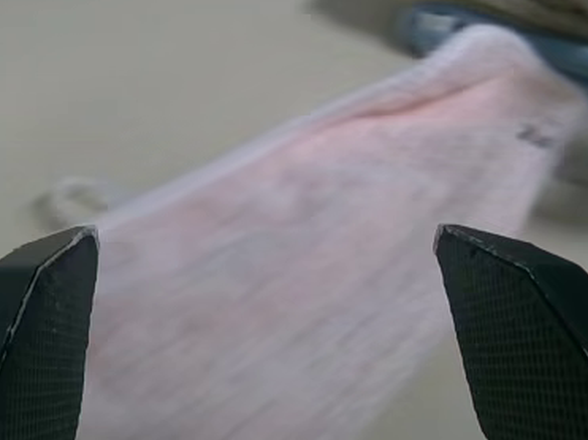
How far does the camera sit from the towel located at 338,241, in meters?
0.243 m
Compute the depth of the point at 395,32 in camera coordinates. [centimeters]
42.3 cm
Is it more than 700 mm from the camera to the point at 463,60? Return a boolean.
false
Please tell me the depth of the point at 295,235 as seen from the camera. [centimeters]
24.0 cm
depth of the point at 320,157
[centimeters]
28.3 cm
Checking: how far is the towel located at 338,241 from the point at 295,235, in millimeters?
17 mm
